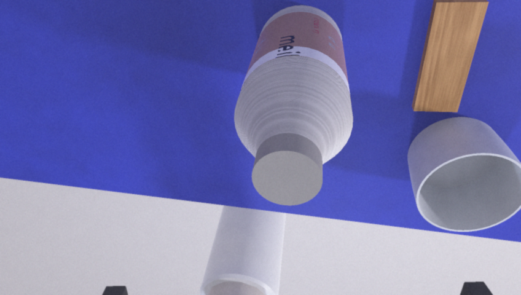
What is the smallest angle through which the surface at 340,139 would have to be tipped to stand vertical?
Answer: 30°
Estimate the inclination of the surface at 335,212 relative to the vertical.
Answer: 90°
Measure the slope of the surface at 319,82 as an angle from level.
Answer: 60°
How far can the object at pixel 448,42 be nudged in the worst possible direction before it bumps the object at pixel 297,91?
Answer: 0.06m
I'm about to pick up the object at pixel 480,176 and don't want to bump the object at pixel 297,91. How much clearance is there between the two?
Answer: 0.09m
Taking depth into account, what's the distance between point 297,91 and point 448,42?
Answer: 0.15m
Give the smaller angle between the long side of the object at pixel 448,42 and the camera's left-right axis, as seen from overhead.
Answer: 88°
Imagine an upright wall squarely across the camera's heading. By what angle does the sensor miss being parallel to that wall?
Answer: 54°
